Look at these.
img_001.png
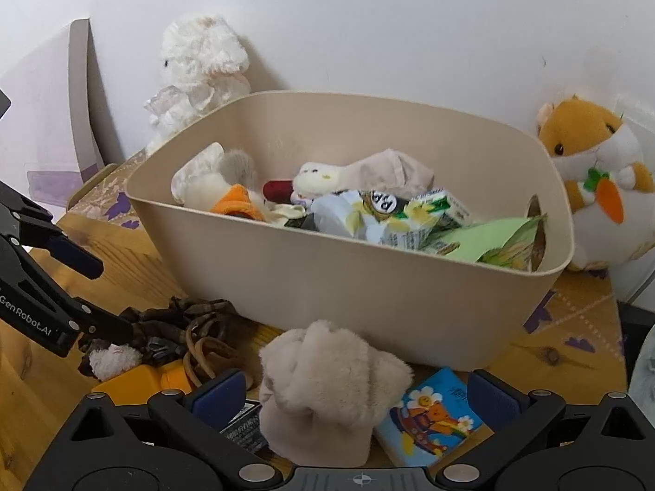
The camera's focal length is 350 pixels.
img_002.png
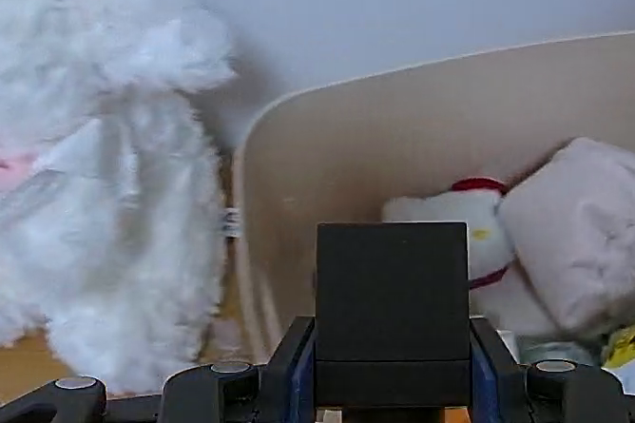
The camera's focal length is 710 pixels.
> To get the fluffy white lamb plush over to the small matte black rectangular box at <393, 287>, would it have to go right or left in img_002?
right
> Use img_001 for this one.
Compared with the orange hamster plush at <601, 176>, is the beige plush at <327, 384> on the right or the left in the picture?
left
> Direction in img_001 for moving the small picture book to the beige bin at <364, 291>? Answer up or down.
up
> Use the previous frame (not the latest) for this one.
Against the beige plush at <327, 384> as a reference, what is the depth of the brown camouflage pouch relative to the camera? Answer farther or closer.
farther
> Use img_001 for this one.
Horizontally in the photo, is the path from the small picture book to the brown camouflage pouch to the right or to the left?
left
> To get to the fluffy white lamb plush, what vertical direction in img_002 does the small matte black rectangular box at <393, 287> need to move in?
up
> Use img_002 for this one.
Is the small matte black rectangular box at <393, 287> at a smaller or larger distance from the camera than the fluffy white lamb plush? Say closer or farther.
closer
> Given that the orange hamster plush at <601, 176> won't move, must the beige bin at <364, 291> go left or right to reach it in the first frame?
right
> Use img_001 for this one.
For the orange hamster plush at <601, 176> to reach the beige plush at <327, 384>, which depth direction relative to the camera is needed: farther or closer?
closer
